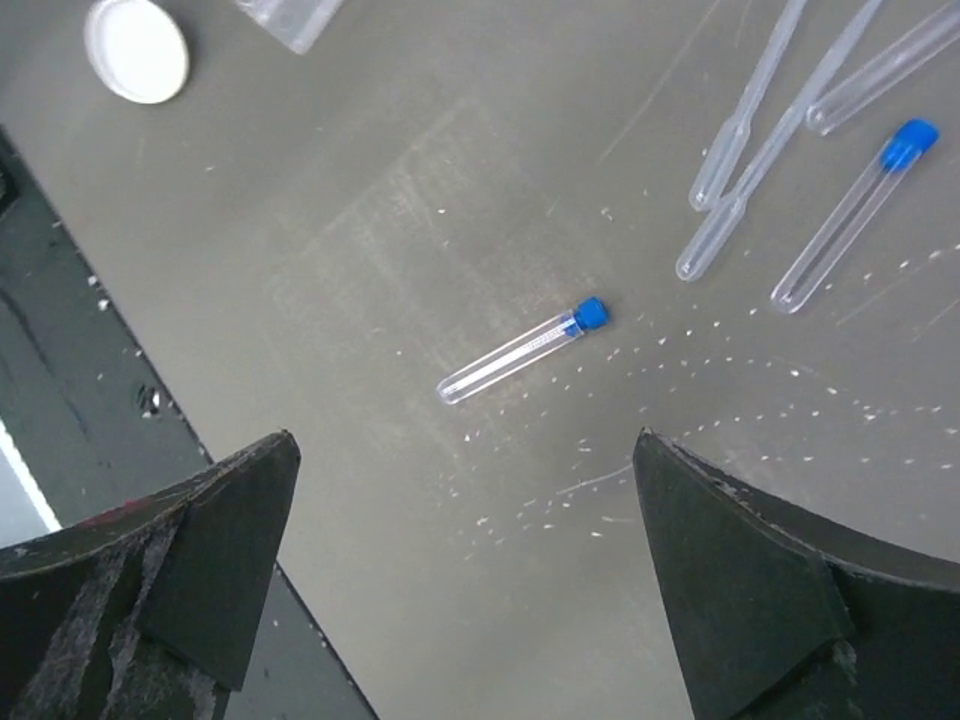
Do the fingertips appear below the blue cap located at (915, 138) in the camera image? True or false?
True
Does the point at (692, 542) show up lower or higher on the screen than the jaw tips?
Lower
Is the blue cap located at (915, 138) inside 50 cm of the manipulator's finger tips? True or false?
True
